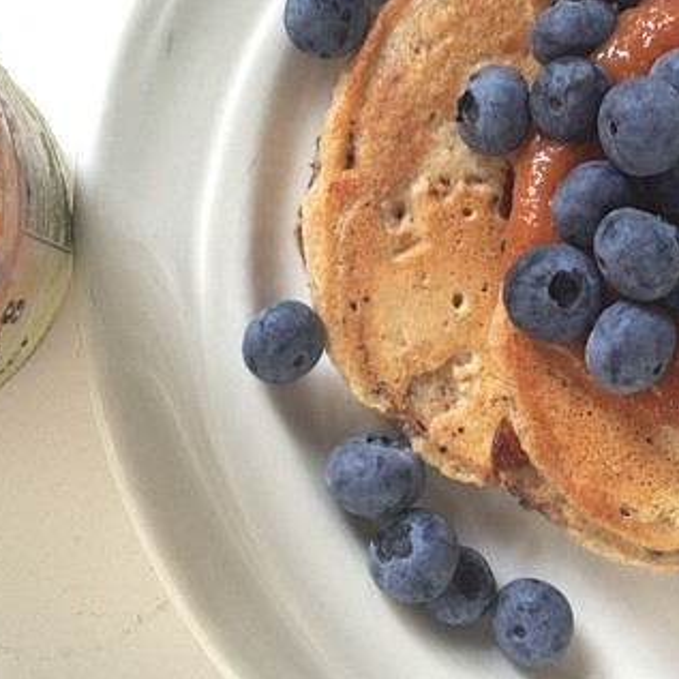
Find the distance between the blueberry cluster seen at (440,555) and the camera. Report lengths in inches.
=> 11 in
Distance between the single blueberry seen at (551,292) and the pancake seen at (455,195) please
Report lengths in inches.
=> 1 in
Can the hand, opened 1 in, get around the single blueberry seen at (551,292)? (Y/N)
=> Y
